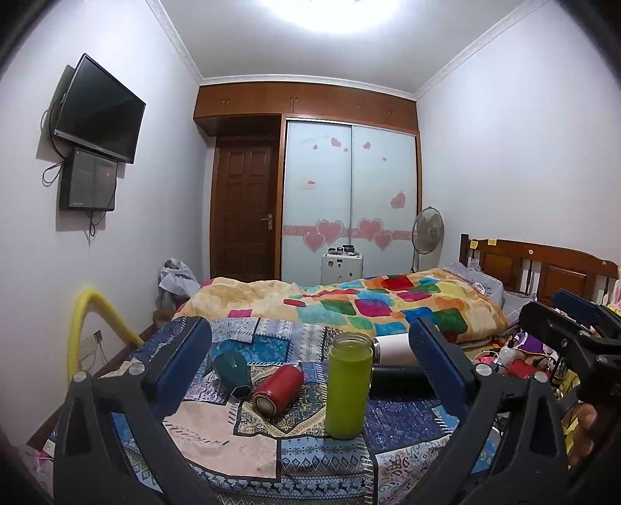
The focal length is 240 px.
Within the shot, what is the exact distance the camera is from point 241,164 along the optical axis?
2862 mm

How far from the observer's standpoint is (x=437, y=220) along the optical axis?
6.424 ft

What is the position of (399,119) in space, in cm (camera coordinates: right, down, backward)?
(102.4, -151.7, -232.8)

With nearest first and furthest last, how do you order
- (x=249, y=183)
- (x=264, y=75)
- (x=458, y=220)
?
1. (x=458, y=220)
2. (x=264, y=75)
3. (x=249, y=183)

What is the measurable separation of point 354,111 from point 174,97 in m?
1.870

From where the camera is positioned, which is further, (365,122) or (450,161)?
(365,122)

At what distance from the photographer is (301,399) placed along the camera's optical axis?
1.338 ft

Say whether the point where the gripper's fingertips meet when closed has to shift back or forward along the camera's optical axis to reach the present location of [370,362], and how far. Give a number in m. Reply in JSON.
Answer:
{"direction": "forward", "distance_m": 0.164}

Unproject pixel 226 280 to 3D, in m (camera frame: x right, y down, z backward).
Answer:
(-0.416, 0.148, -1.126)

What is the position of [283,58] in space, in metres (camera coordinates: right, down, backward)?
(-0.271, -1.899, -1.786)

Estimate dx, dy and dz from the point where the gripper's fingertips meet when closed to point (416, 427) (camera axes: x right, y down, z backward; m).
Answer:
(0.184, 0.274, -0.170)

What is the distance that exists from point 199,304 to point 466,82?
2.521 meters

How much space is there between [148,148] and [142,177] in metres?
0.240

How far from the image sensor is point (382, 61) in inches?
68.03

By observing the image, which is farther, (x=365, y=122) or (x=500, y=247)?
(x=365, y=122)

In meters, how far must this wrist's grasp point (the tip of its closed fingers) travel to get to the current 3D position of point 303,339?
0.669

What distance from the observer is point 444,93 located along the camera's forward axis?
1726 mm

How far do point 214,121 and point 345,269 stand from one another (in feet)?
7.128

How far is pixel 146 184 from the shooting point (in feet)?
4.803

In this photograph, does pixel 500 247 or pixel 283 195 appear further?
pixel 283 195

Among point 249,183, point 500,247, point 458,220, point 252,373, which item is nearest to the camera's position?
point 252,373

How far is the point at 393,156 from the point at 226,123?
194.9 centimetres

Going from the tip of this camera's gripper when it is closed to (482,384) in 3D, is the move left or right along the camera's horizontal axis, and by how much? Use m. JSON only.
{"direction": "right", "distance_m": 0.060}

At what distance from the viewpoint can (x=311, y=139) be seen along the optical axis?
2320mm

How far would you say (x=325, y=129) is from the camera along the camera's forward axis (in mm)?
2318

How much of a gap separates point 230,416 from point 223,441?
6.5 centimetres

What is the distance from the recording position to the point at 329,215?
7.929ft
